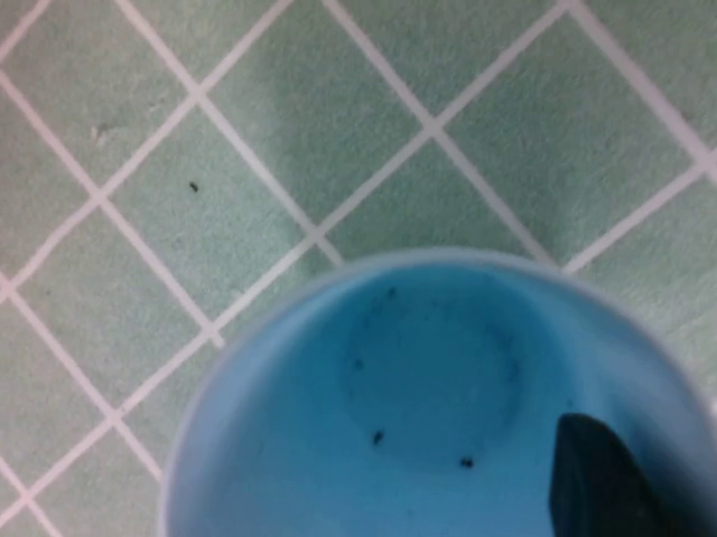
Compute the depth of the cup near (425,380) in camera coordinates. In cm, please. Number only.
17.0
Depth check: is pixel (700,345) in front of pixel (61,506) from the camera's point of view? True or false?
True
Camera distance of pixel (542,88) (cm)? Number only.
18.7
